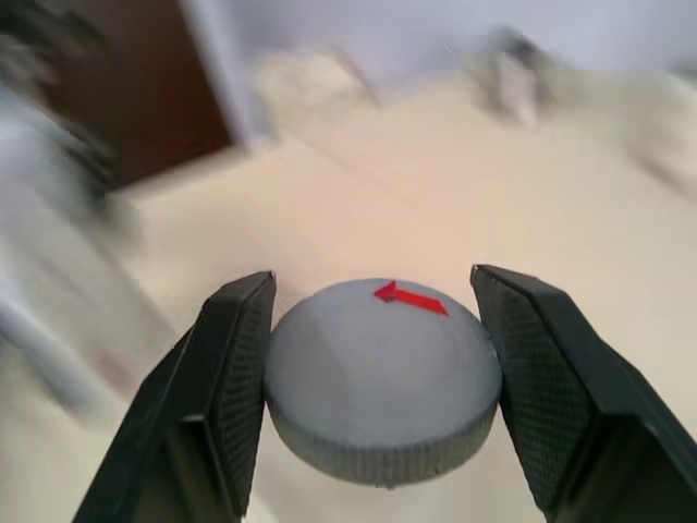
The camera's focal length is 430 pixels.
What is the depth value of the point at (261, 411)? 8.1 cm
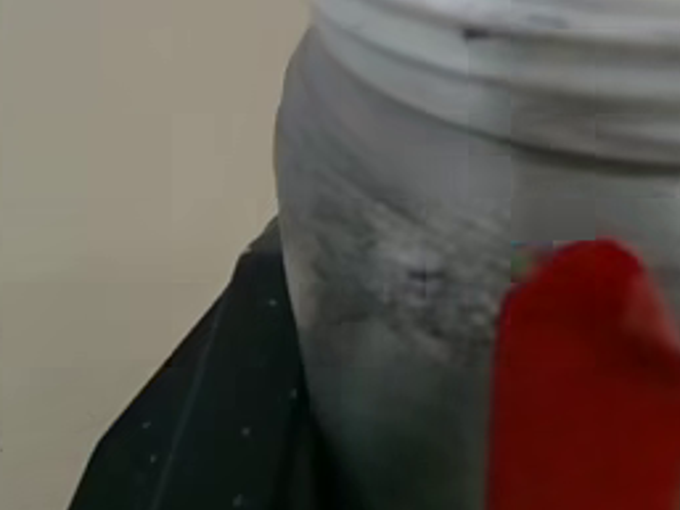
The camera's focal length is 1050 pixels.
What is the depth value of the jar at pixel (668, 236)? 5.1 cm
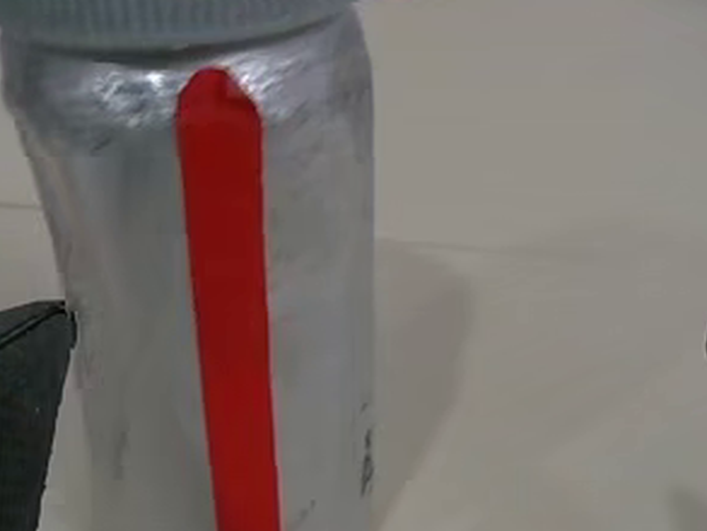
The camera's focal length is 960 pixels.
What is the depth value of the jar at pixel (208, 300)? 12.4 cm
